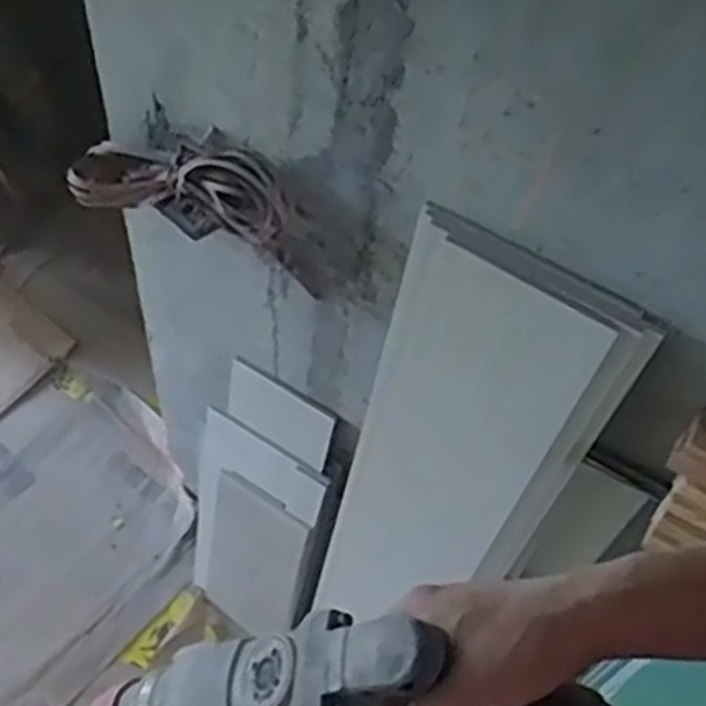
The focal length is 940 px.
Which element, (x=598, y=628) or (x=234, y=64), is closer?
(x=598, y=628)

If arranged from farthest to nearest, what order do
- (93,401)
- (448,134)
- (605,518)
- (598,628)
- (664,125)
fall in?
(93,401), (605,518), (448,134), (664,125), (598,628)

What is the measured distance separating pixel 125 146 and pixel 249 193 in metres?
0.21

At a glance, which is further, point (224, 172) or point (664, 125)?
point (224, 172)

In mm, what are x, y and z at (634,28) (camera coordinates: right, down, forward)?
(240, -278, 849)

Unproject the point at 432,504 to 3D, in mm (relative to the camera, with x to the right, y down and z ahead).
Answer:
(122, 238, 1464)

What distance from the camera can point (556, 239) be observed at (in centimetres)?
106.1

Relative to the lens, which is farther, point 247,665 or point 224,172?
point 224,172

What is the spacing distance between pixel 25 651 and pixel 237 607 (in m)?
0.53

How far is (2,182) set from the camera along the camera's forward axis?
260.6cm

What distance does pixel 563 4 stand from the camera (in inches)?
33.95

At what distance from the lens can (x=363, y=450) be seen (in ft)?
4.83

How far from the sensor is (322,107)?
42.81 inches

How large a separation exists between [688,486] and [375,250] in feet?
1.57

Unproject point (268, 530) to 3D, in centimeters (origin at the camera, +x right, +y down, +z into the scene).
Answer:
(-17.0, 35.6, 184.5)

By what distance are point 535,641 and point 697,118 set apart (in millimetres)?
582

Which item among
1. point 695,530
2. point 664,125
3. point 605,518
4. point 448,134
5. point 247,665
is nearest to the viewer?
point 247,665

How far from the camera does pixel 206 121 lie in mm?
1205

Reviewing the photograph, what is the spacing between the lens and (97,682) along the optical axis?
2119 millimetres

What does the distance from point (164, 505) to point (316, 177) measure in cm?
133.8

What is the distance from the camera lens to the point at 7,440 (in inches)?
93.11

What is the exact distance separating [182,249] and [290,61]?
44.7 centimetres

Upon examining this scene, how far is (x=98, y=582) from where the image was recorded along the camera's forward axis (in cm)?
221.3
